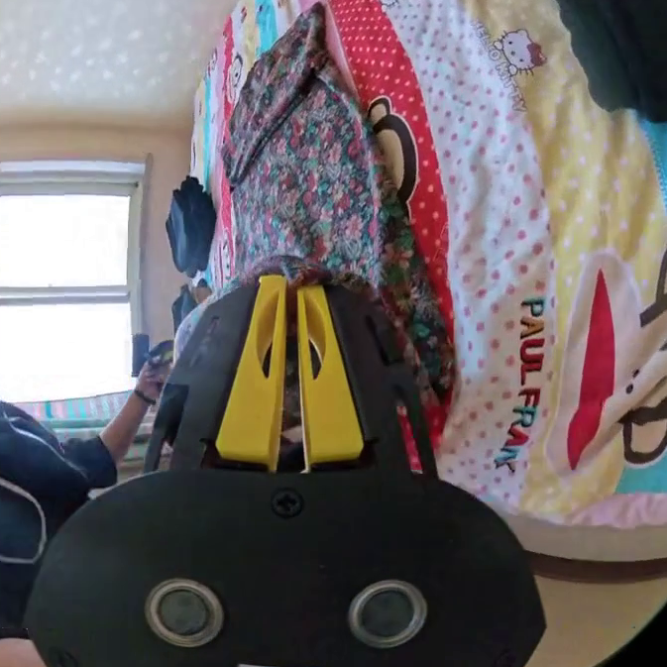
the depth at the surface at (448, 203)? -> About 25.7 cm.
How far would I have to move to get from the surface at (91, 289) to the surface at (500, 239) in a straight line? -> Best guess: 206.5 cm.
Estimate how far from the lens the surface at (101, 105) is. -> The depth is 91.2 cm.
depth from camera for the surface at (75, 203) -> 122.1 cm, roughly.
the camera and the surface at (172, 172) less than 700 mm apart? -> no
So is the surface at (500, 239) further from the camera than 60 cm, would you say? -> no
